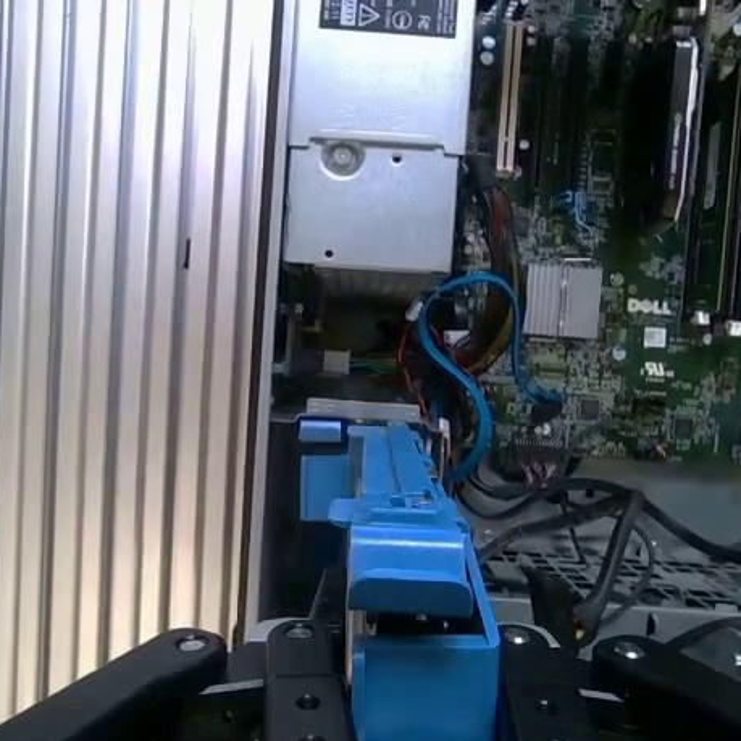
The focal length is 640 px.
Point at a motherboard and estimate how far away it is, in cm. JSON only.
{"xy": [675, 154], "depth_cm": 30.2}
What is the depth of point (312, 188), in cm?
23.4
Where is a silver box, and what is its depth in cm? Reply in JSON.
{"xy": [378, 97], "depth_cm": 23.1}
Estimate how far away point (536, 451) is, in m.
0.378
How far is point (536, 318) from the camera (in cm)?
37.0
